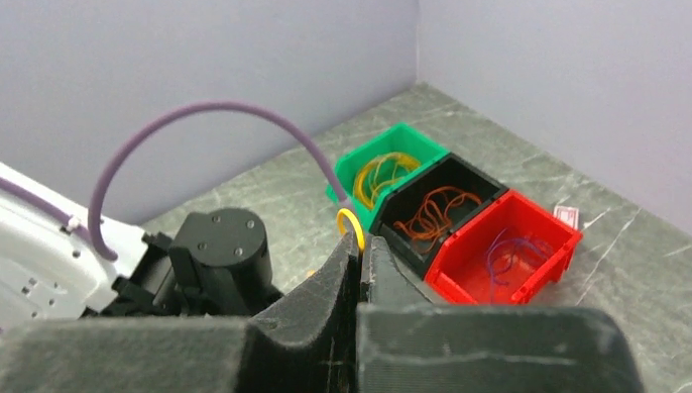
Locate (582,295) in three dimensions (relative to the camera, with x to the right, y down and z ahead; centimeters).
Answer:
(32.2, 13.5, 57.0)

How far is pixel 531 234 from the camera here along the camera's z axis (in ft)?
2.015

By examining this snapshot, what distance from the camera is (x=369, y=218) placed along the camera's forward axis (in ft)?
2.213

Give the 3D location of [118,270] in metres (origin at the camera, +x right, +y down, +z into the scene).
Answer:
(-0.179, 0.058, 0.363)

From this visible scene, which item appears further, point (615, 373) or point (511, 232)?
point (511, 232)

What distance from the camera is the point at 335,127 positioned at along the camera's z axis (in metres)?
0.934

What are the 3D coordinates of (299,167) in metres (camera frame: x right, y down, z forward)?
(-0.089, -0.057, 0.860)

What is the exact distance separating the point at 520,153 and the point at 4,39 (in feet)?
2.588

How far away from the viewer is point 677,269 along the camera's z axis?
0.568 meters

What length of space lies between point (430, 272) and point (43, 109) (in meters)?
0.592

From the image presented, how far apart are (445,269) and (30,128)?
0.622m

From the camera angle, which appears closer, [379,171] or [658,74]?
[658,74]

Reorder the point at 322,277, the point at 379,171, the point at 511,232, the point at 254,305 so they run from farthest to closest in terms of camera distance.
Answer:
the point at 379,171
the point at 511,232
the point at 254,305
the point at 322,277

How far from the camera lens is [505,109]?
2.686 ft

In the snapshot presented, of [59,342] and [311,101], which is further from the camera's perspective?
[311,101]

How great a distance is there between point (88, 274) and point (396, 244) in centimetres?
39.6

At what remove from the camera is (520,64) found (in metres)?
0.737

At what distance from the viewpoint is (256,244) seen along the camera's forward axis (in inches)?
12.90

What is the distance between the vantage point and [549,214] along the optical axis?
1.891ft

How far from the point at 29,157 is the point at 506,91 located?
31.01 inches

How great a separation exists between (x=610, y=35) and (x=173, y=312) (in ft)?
2.066

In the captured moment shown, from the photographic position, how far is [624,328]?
1.728 feet

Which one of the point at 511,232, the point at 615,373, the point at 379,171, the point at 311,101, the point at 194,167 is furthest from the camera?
the point at 311,101
